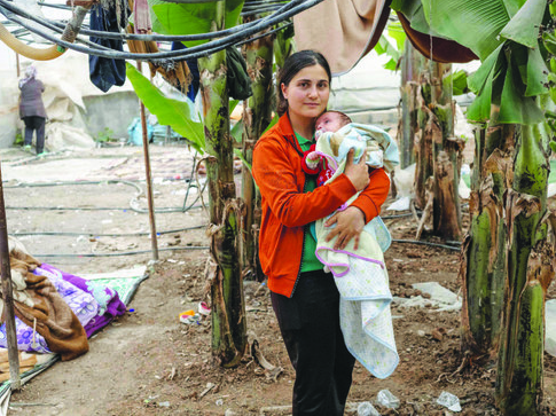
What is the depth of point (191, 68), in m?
3.635
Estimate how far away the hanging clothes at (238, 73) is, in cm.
313.5
